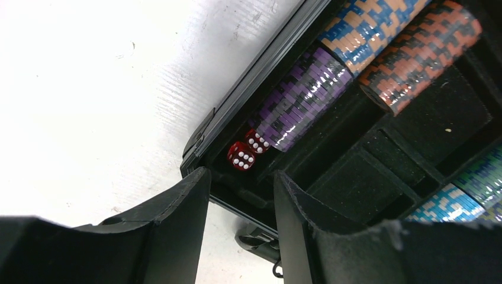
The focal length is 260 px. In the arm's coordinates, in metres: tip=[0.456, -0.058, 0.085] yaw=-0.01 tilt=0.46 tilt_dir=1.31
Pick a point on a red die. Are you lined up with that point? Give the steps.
Red die: at (241, 156)
Where the gripper would land: (235, 136)
Offset right in the image ≈ 0.004 m
Offset up in the image ≈ -0.015 m
Image right, in the arm's axes = (cos(yaw), sin(yaw)) = (cos(-0.01), sin(-0.01)) = (1.000, -0.010)
Image up, in the arm's axes = (-sin(yaw), cos(yaw)) = (0.010, 1.000)
Move = offset right × image right + offset up × image up = 0.004 × (1.000, -0.010) + (-0.015) × (0.010, 1.000) = (0.004, -0.015) m
Target = tip + move = (0.456, -0.058) + (0.004, -0.015) = (0.460, -0.073) m
Distance to move = √(0.004² + (-0.015)²) = 0.016 m
Lined up (within 0.02 m)? 0.016 < 0.02, so yes
